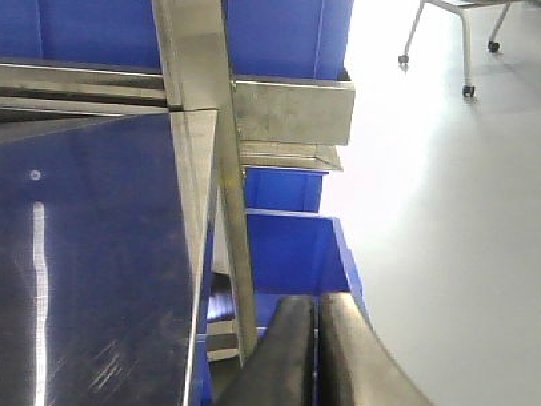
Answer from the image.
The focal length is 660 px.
For the surface at (237,195) versus the surface at (312,249), closer to the camera is the surface at (237,195).
From the viewpoint, the surface at (429,167) is farther than the surface at (0,241) by approximately 176 cm.
The segment joining the surface at (416,296) and the surface at (61,396) has a length of 138 cm.
